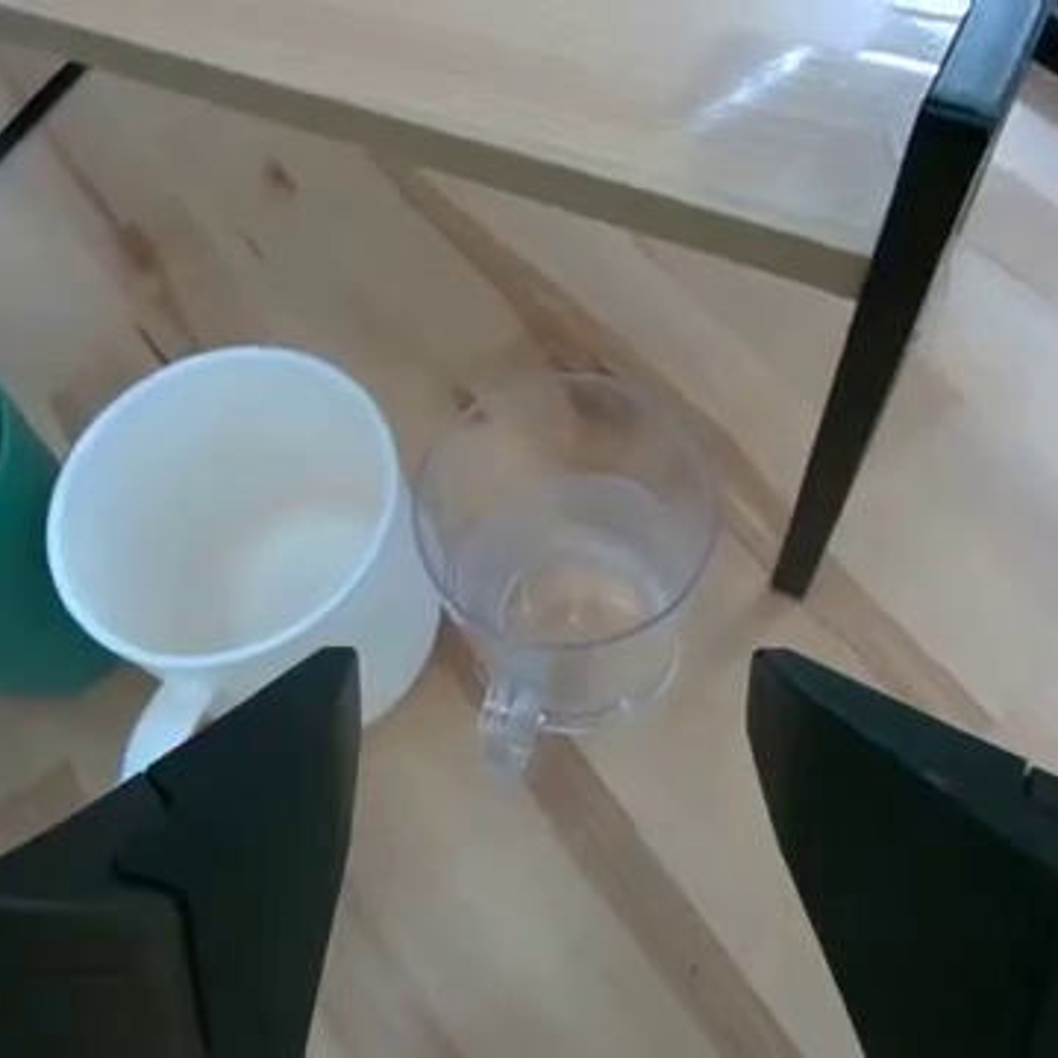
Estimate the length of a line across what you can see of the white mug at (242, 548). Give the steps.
Actual span ~ 8.3 cm
Edges: (64, 596), (410, 504)
Span in pixels = sqrt((410 - 64)**2 + (596 - 504)**2) = 358 px
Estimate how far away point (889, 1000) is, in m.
0.079
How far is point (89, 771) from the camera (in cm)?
29.1
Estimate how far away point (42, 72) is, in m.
0.448
